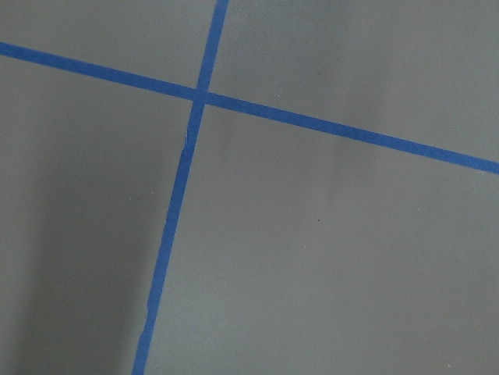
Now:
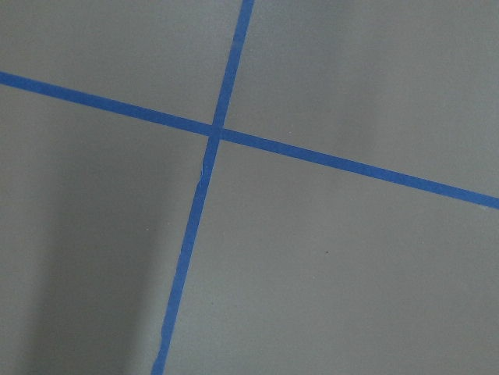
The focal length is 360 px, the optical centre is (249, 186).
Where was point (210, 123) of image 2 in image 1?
[194, 86]
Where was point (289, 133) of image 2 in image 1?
[277, 96]
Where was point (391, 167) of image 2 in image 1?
[384, 131]
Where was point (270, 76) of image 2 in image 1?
[256, 37]
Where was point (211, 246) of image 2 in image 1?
[198, 215]
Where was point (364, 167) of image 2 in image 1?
[356, 132]
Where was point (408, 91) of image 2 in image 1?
[401, 51]
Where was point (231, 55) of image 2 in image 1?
[214, 14]
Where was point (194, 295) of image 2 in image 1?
[181, 267]
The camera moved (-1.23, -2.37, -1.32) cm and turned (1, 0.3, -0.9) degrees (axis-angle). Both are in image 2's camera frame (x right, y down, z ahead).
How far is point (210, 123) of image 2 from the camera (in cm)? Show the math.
In image 1: (194, 86)
Lens distortion: small
Without the rotation = (194, 86) rotated by (-1, -0.3, 0.9) degrees = (194, 92)
Shift in y = 92 − 123 = -31 px
Pixels from centre = 92 − 186 = -94 px
Depth = (focal length × move down − pixels from centre × move ahead) ÷ shift = (360 × (-2.37) − (-94) × (-1.32)) ÷ (-31) = (-853.2 − 124.08) ÷ (-31) = -977.28 ÷ (-31) = 31.5 cm
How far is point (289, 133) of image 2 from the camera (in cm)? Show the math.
In image 1: (277, 96)
Lens distortion: small
Without the rotation = (277, 96) rotated by (-1, -0.3, 0.9) degrees = (276, 103)
Shift in y = 103 − 133 = -30 px
Pixels from centre = 103 − 186 = -83 px
Depth = (focal length × move down − pixels from centre × move ahead) ÷ shift = (360 × (-2.37) − (-83) × (-1.32)) ÷ (-30) = (-853.2 − 109.56) ÷ (-30) = -962.76 ÷ (-30) = 32.1 cm
